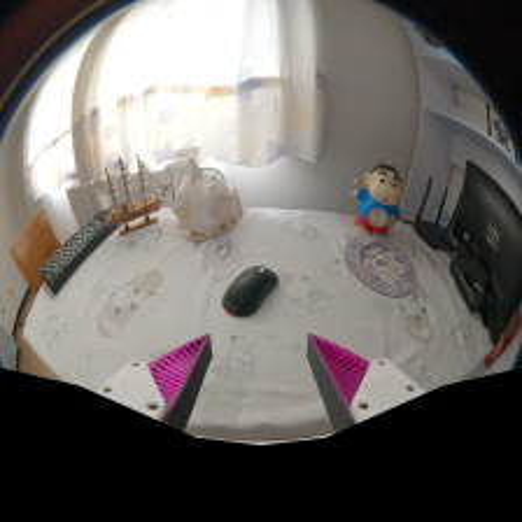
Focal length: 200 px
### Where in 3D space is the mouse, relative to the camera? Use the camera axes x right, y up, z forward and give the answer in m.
-0.023, -0.058, 0.362

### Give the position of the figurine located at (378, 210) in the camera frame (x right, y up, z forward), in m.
0.339, 0.143, 0.508

